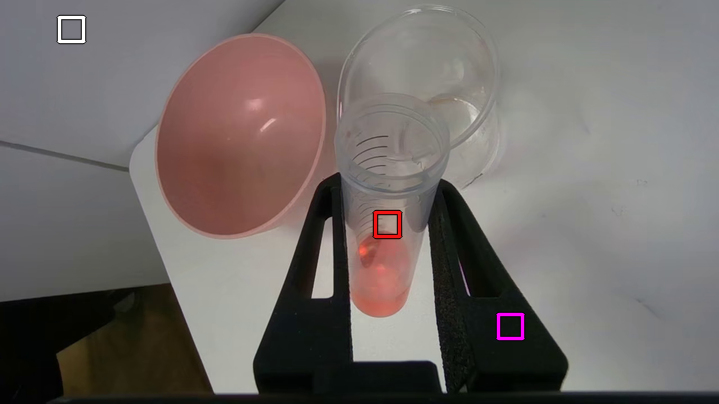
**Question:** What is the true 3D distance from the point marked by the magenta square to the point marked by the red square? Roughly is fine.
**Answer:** 5 cm

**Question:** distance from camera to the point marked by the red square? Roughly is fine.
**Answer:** 11 cm

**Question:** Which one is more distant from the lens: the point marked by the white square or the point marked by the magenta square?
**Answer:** the point marked by the white square

